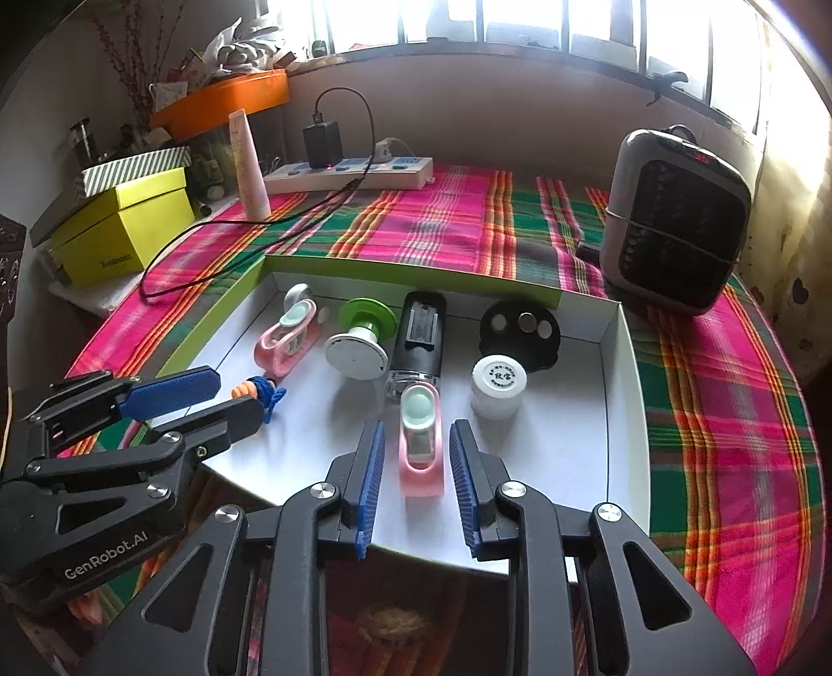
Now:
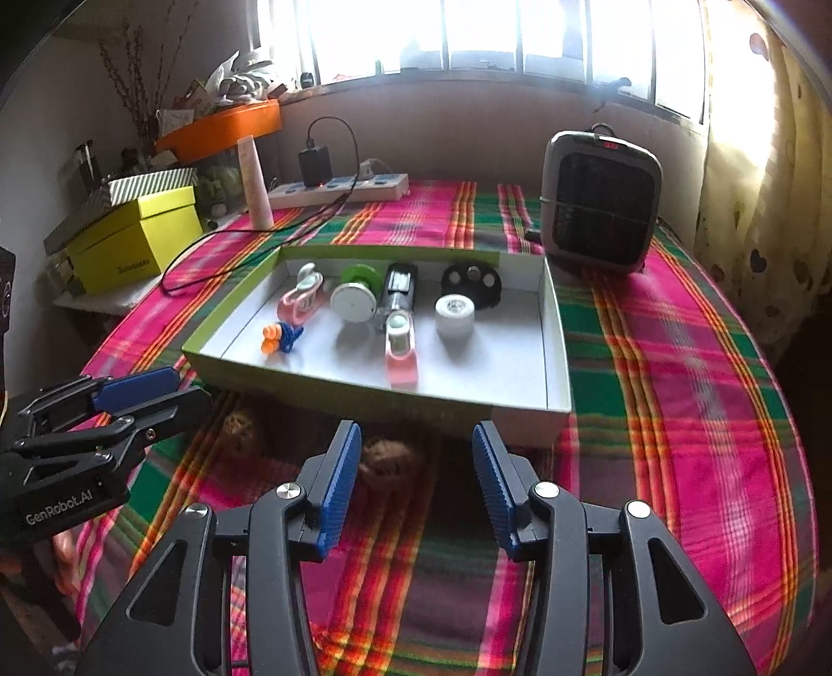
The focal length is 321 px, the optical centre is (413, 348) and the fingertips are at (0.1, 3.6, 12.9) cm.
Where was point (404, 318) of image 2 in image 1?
[427, 398]
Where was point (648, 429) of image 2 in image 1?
[704, 544]
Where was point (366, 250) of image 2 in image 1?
[377, 268]
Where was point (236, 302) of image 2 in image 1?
[213, 328]
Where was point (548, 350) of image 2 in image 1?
[617, 442]
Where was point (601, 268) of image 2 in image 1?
[669, 308]
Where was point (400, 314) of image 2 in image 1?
[422, 390]
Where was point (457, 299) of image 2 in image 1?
[503, 363]
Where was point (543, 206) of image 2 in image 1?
[609, 221]
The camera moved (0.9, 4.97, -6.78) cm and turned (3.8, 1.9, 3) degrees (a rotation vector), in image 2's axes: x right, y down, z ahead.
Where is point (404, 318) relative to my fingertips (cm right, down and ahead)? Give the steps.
Same point in image 1: (427, 398)
Lens distortion: small
Corrected for the turn = (427, 398) rotated by (-3.8, -1.9, -3) degrees = (420, 419)
Shift in y = 419 - 318 = 101 px
Pixels from centre = 419 - 348 = 71 px
Depth = (focal length · move down - pixels from centre · move ahead) / shift = (321 · 4.97 - 71 · (-6.78)) / 101 = (1595.37 - (-481.38)) / 101 = 2076.75 / 101 = 20.6 cm
Right of the camera = (x - centre x) · depth / focal length = (404 - 413) · 20.6 / 321 = -0.6 cm
Down from the camera = (y - centre y) · depth / focal length = (318 - 348) · 20.6 / 321 = -1.9 cm
From the fingertips = (right, down, depth) - fingertips = (-0.6, -1.9, 20.6) - (0.1, 3.6, 12.9) = (-0.7, -5.5, 7.7) cm
Between the fingers? no
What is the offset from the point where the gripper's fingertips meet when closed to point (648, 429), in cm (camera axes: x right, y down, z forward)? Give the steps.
Same point in image 1: (704, 544)
Lens distortion: too large to triangulate
Depth ≈ 15.4 cm
Right of the camera ≈ 14.5 cm
Down from the camera ≈ 5.0 cm
From the fingertips = (right, down, depth) - fingertips = (14.5, 5.0, 15.4) - (0.1, 3.6, 12.9) = (14.4, 1.4, 2.5) cm
Between the fingers? no
